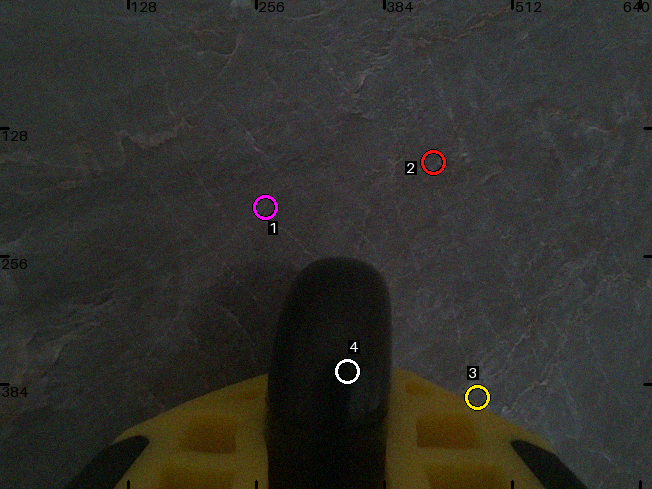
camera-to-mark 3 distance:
130 mm
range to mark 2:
127 mm
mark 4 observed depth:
62 mm
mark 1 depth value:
101 mm
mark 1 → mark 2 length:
59 mm
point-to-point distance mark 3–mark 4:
88 mm
